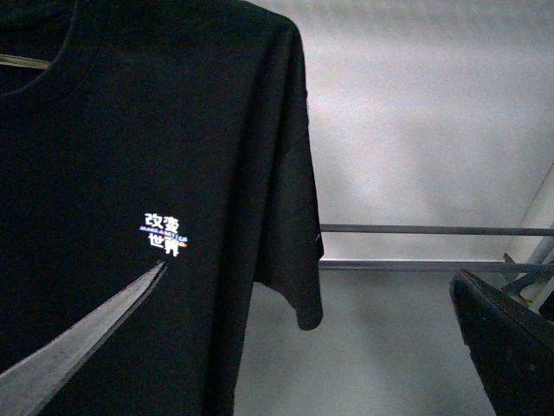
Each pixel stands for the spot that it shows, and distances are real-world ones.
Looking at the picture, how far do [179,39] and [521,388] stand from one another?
0.279 m

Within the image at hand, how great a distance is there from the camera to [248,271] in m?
0.332

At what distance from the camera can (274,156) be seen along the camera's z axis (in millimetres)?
300

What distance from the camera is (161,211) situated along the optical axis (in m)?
0.312

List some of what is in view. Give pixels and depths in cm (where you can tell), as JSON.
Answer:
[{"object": "black T-shirt", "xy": [156, 156], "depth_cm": 28.6}, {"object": "hanger", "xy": [22, 61]}]

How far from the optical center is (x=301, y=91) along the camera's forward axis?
11.11 inches

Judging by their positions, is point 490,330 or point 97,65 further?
point 97,65

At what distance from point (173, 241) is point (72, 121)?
128 millimetres

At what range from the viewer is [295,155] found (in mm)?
301

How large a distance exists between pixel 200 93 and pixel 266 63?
56 mm

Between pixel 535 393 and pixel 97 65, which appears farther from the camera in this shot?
pixel 97 65

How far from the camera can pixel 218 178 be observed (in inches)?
11.52

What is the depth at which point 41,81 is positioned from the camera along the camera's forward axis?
0.786 feet

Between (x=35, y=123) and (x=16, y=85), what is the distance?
3.7 centimetres

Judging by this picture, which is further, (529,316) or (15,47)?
(15,47)

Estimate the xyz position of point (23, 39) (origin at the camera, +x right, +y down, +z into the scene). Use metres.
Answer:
(-0.189, -0.130, 0.256)

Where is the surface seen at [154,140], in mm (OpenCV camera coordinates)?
(-99, -58, 279)

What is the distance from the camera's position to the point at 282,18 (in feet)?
0.881
